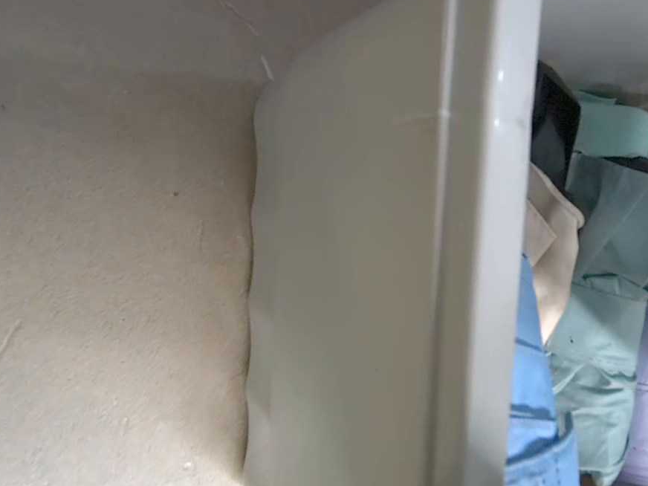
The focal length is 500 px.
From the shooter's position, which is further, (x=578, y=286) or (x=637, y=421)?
(x=637, y=421)

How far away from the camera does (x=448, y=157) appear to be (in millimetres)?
82

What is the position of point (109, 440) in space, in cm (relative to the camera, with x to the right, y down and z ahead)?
(-7.2, 6.5, 19.1)

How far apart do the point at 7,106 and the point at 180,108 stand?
0.163 feet

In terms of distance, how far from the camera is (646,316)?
0.199 meters

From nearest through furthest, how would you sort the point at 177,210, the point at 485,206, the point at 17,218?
the point at 485,206, the point at 17,218, the point at 177,210

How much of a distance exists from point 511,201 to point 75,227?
151 mm

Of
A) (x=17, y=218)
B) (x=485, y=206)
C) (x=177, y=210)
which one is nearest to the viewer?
(x=485, y=206)

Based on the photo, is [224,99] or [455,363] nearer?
[455,363]

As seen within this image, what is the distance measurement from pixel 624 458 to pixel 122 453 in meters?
0.213

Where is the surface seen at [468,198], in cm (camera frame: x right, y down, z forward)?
(2.4, -0.7, 7.8)

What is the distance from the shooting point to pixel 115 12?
0.602ft

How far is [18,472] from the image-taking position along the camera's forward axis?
179 millimetres

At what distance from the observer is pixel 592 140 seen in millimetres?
192

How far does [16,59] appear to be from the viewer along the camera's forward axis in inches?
6.76

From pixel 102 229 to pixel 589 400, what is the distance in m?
0.195

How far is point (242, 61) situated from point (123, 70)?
0.043 metres

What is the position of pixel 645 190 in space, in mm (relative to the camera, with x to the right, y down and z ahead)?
(126, -20, 175)

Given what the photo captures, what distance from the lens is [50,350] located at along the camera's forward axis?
18.1cm

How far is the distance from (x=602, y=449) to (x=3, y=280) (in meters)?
0.231

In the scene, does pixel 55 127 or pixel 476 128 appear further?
pixel 55 127

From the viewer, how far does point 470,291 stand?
7.7 cm

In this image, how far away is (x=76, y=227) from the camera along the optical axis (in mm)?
182
